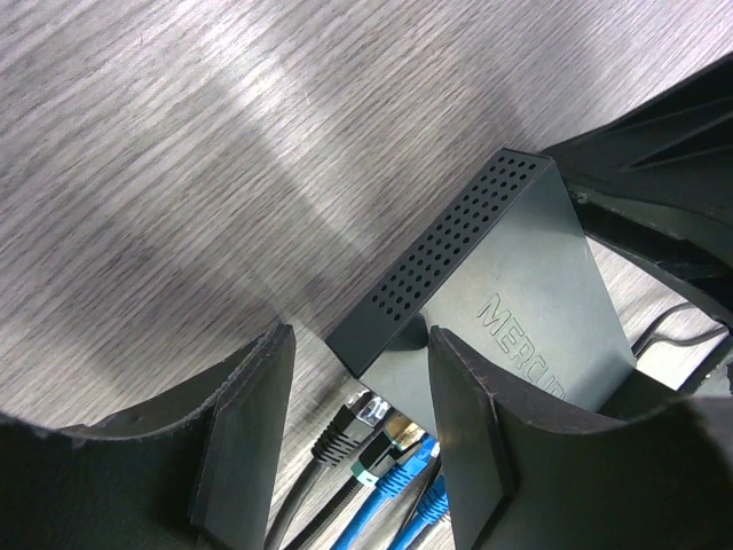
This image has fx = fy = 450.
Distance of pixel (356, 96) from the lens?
133 millimetres
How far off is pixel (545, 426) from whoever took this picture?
64 millimetres
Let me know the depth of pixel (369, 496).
191 millimetres
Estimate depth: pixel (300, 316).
153 millimetres
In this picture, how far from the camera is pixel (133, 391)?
133 millimetres
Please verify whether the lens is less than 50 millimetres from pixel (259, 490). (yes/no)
No
